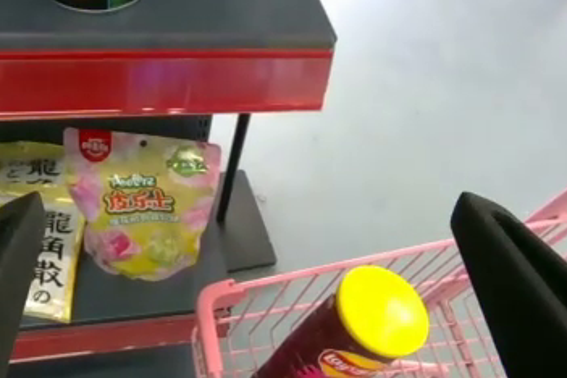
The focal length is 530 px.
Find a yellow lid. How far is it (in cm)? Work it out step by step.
Position in the image: (380, 307)
Edges: (346, 275), (418, 347)
Size in the image = √((418 - 346)² + (347 - 275)²) = 102 px
Real size ≈ 6.7 cm
Distance = focal length × real size / size in the image = 530 × 6.7 / 102 = 34.8 cm
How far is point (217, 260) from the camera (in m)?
0.72
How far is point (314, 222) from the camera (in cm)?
146.5
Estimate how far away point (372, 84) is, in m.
1.80
